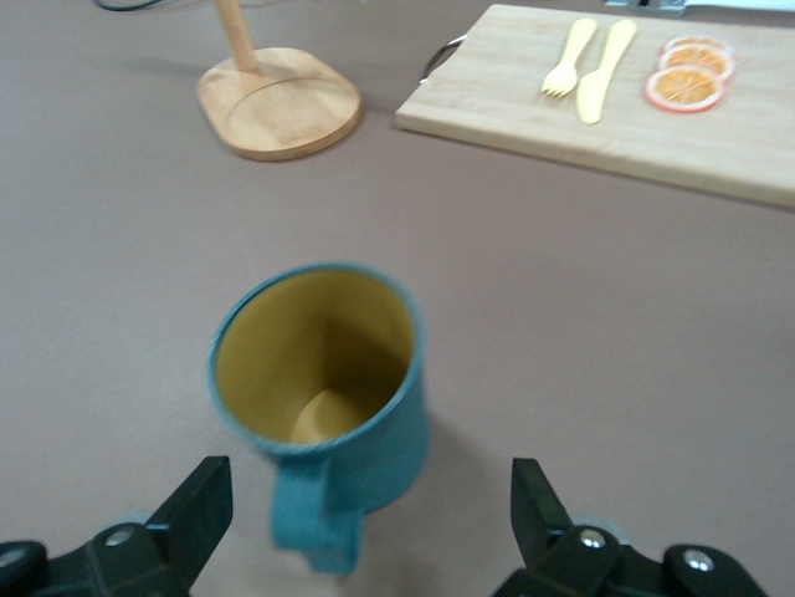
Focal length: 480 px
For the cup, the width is 6.2 centimeters.
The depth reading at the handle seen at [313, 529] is 15.4 centimeters.
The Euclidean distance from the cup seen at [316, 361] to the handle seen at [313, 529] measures 10.3 centimeters.
